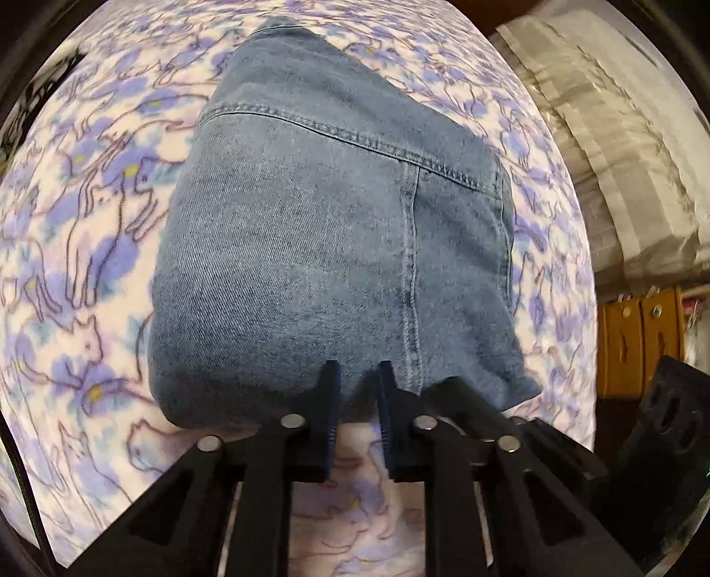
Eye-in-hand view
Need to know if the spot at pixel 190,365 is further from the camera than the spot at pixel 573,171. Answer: no
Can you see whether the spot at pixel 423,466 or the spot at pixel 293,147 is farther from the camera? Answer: the spot at pixel 293,147
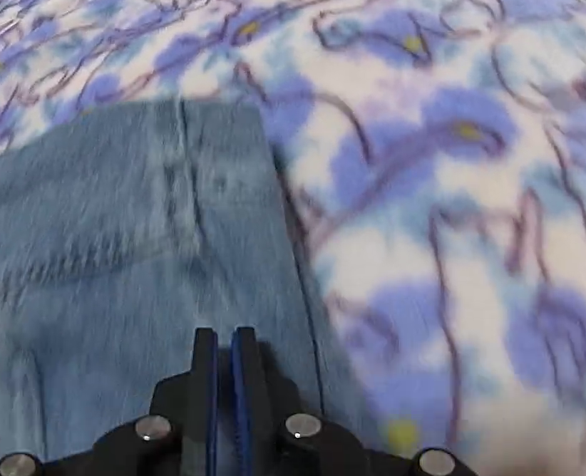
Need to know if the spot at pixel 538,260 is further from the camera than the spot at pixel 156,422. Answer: yes
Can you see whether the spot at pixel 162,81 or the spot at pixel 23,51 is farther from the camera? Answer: the spot at pixel 23,51
